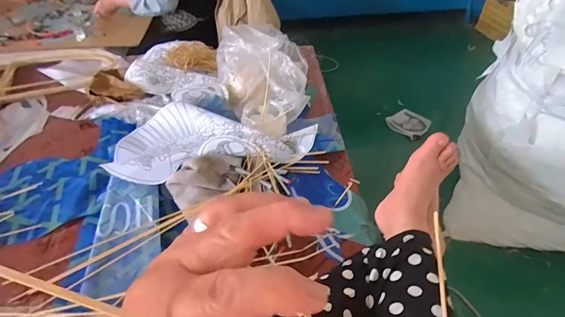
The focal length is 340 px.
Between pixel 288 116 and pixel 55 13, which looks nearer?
pixel 288 116

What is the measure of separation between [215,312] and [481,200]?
58.25 inches

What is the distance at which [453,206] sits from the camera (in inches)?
57.90

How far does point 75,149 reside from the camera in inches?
34.84

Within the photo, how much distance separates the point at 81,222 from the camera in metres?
0.703

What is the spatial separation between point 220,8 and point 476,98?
1.144m

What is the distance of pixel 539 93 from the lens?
1.027 metres

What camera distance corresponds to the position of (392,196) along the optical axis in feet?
1.937

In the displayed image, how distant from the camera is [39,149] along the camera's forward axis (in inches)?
34.05

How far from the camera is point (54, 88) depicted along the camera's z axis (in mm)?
1060

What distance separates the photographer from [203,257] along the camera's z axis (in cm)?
14.7

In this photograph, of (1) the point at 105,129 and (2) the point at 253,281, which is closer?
(2) the point at 253,281

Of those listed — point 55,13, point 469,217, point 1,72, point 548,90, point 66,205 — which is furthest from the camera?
point 55,13

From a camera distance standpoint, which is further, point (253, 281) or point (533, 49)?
point (533, 49)

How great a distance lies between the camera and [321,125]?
35.19 inches

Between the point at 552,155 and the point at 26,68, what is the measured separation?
1.756m

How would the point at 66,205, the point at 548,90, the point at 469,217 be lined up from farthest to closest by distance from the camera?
the point at 469,217
the point at 548,90
the point at 66,205

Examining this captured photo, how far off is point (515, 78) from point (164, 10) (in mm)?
1361

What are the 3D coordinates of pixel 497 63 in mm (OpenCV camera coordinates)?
(784, -346, 1246)

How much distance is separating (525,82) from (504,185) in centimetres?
37.8

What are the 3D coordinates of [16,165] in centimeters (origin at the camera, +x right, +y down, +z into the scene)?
(-64.1, 1.7, 82.1)

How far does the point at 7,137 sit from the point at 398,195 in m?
0.991

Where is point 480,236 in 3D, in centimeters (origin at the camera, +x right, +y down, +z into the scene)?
(76.7, 30.0, 132.1)
